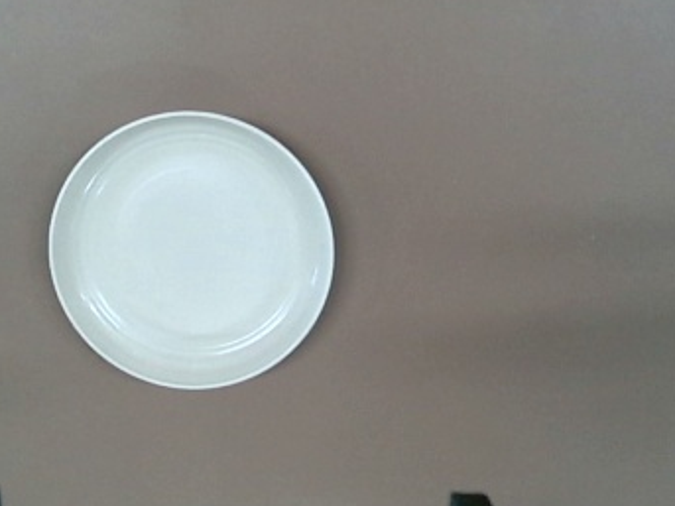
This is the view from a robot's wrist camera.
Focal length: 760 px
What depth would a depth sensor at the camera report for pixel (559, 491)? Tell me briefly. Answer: About 609mm.
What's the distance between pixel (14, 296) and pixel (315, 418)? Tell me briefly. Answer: Roughly 245mm.
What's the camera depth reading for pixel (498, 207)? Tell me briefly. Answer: Roughly 554mm.
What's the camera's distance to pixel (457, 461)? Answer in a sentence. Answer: Pixel (457, 461) sits about 600mm away.
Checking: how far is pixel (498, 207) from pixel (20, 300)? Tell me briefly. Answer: About 358mm.
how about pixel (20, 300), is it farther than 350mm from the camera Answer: Yes
